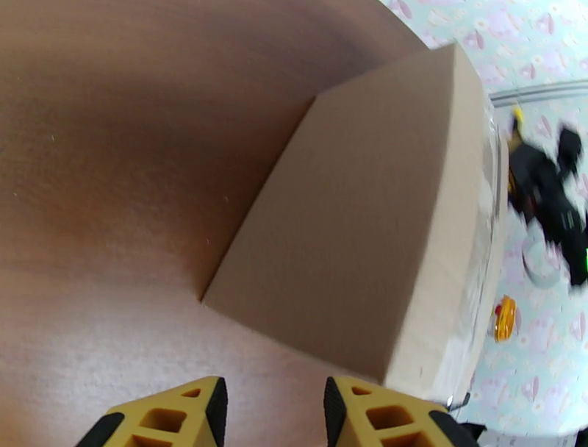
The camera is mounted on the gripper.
Comparing the spot at x=62, y=101 with the spot at x=359, y=276, the object at greater depth is the spot at x=62, y=101.
Between the spot at x=214, y=389 and the spot at x=450, y=173, the nearer to the camera turns out to be the spot at x=214, y=389.
Comparing the spot at x=51, y=79 and the spot at x=406, y=200, the more distant object is the spot at x=51, y=79.
Measured from the camera, the spot at x=280, y=392 is 0.270 m away.
Going straight from the spot at x=450, y=173 to the spot at x=406, y=200 covers 0.027 m.
